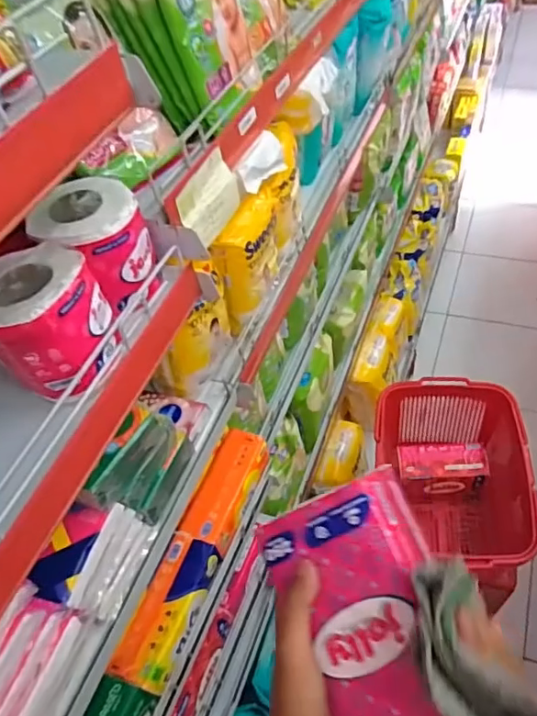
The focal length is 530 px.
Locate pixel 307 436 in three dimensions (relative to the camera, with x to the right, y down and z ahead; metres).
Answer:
(0.090, 0.182, 1.170)

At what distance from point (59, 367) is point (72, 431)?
5.2 cm

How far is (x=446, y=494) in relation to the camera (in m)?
1.123

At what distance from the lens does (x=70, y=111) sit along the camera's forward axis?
380 mm

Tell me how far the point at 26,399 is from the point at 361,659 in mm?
383

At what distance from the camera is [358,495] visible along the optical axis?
1.106 feet

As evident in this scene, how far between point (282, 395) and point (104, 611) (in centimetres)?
51.9

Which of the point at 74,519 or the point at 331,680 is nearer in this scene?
the point at 331,680

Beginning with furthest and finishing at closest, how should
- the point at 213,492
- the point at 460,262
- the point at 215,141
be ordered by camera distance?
the point at 460,262
the point at 213,492
the point at 215,141

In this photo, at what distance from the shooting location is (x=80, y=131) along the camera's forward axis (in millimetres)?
395

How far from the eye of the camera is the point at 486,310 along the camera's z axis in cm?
204.9

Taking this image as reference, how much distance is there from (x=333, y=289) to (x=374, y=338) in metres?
0.413

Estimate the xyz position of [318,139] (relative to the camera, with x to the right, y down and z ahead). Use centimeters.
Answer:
(9.3, -37.7, 95.6)

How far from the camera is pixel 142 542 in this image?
0.564 m

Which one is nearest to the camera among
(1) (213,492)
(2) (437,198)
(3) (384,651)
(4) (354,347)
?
(3) (384,651)

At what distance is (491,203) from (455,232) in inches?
10.96

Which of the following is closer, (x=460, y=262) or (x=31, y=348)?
(x=31, y=348)

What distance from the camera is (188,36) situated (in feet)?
1.813

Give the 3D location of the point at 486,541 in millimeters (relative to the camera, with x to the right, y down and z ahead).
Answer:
(478, 402, 1078)

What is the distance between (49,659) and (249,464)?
1.175 feet

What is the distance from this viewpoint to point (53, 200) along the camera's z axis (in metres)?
0.492

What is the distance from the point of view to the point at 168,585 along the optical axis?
645mm

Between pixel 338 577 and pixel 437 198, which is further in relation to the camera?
pixel 437 198
